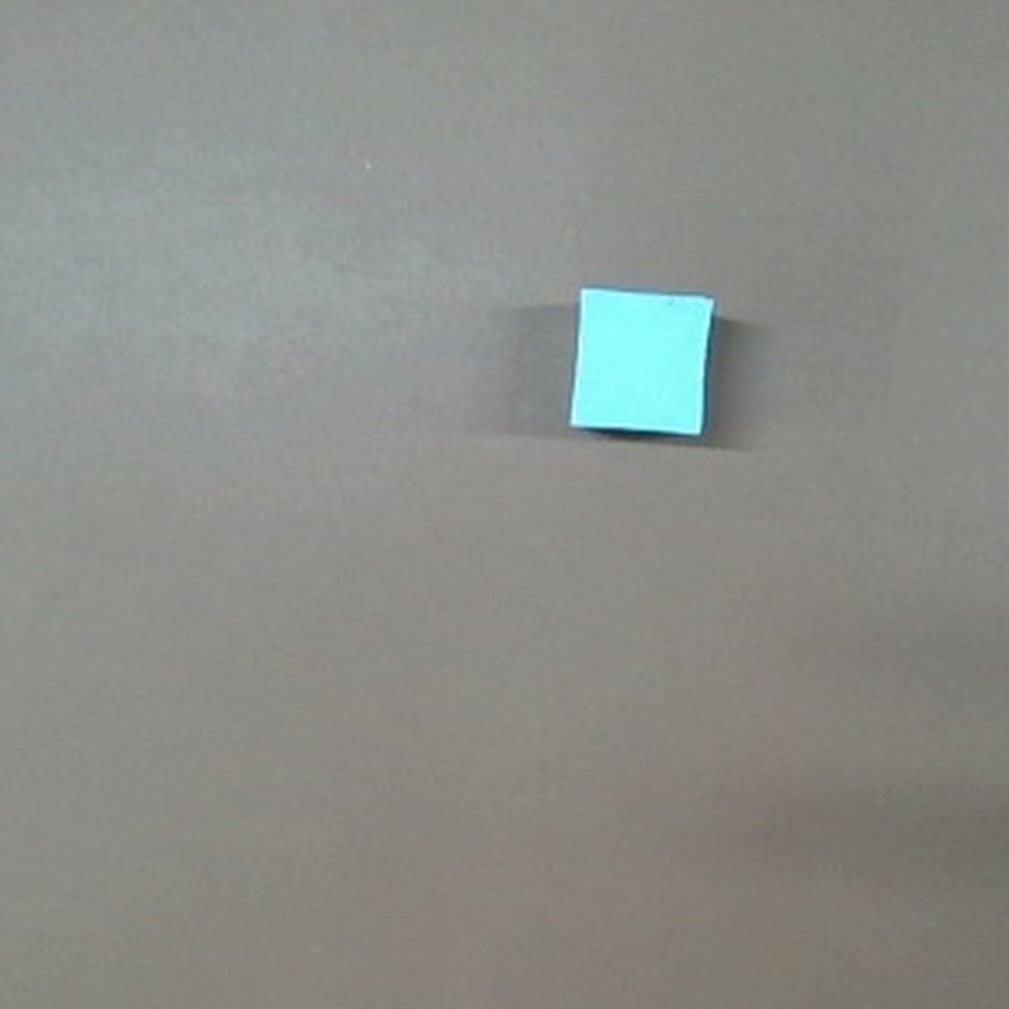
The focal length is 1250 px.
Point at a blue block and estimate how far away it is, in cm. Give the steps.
Position in the image: (637, 342)
Opposite edges: (637, 429), (646, 294)
Size in the image = √((646 − 637)² + (429 − 294)²) = 135 px
True size ≈ 5.8 cm
Distance = focal length × true size ÷ size in the image = 1250 × 5.8 ÷ 135 = 53.7 cm
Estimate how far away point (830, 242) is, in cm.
59.0
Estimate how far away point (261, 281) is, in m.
0.608
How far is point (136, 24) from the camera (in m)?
0.588
